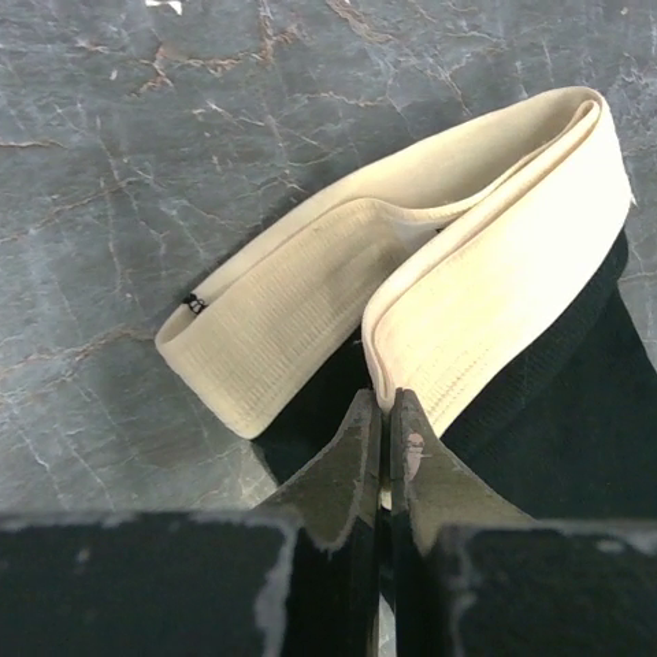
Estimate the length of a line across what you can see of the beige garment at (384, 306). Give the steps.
Real size ≈ 12.9 cm
Edge pixels: (233, 429), (611, 123)
Apparent size = √((611 − 233)² + (429 − 123)²) = 486 px
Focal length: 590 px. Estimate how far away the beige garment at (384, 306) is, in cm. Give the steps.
Depth = focal length × real size / apparent size = 590 × 12.9 / 486 = 15.7 cm
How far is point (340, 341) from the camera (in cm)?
16.9
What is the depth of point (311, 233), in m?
0.17
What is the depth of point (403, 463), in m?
0.10
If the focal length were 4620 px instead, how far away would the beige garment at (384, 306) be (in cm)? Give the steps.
Depth = focal length × real size / apparent size = 4620 × 12.9 / 486 = 122.6 cm
